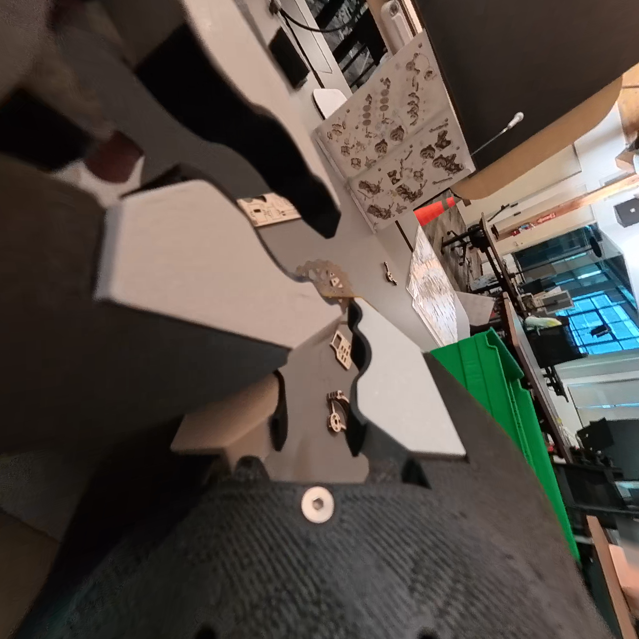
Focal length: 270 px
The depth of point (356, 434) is 3.0 inches.
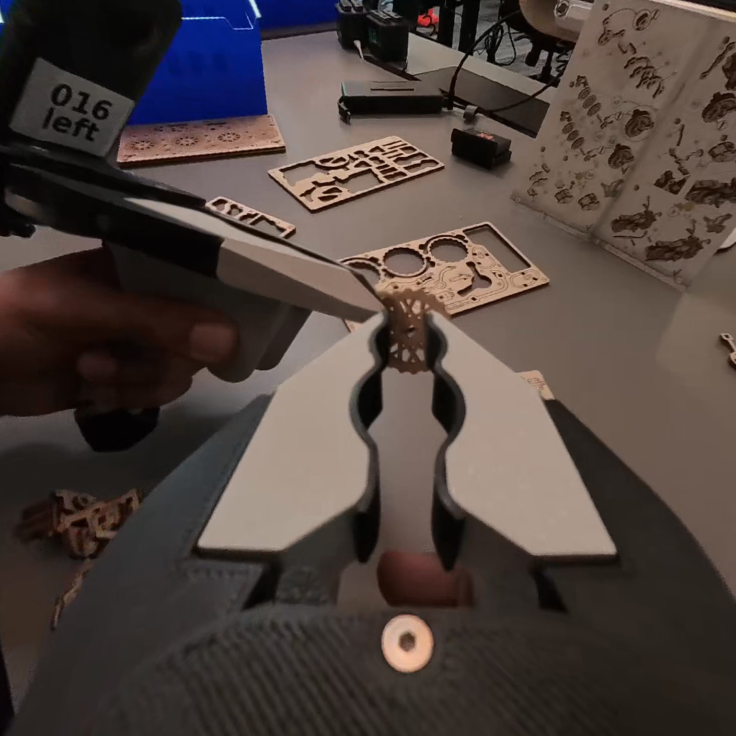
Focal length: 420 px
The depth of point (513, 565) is 2.5 inches.
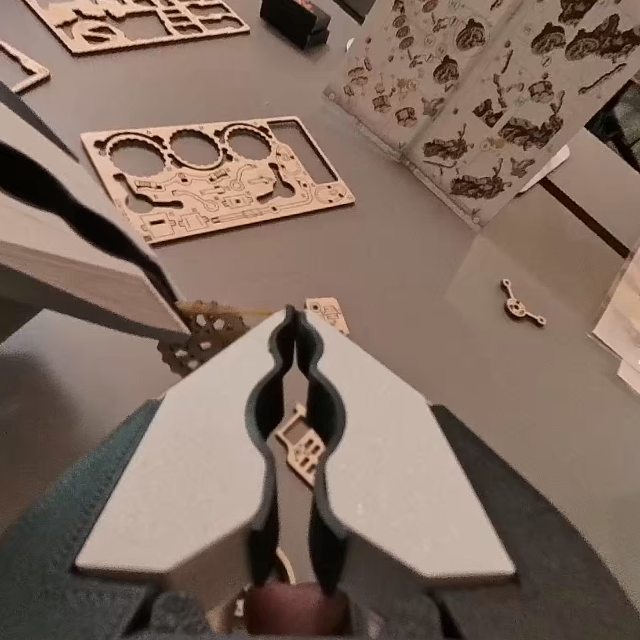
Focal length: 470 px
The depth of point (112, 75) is 13.2 inches.
